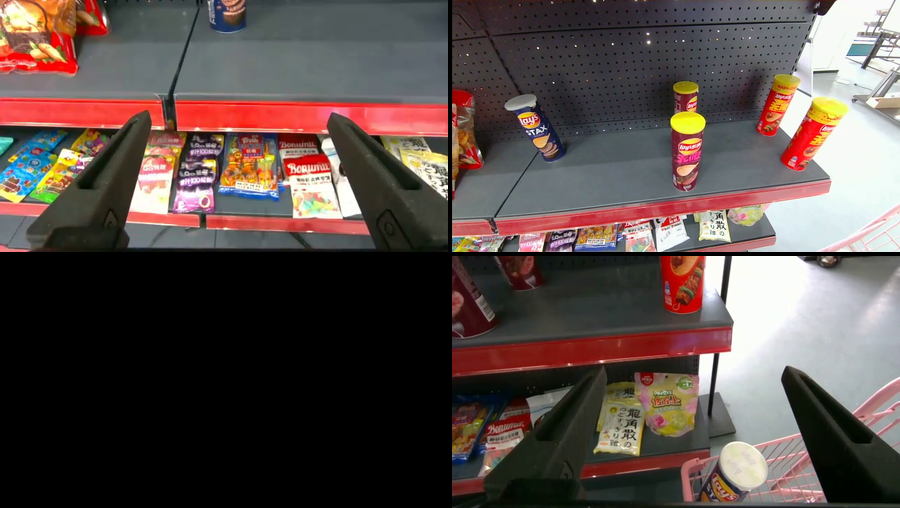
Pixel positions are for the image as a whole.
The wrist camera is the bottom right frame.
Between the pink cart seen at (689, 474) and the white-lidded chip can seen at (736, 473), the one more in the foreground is the white-lidded chip can.
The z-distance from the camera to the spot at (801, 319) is 2.16 meters.
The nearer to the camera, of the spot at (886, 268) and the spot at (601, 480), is the spot at (601, 480).
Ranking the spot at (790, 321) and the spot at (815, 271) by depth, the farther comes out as the spot at (815, 271).
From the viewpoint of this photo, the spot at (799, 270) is 2.85 meters away.
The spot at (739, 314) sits 2.19 meters from the camera.
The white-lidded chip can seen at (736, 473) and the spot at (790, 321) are 2.17 meters apart.
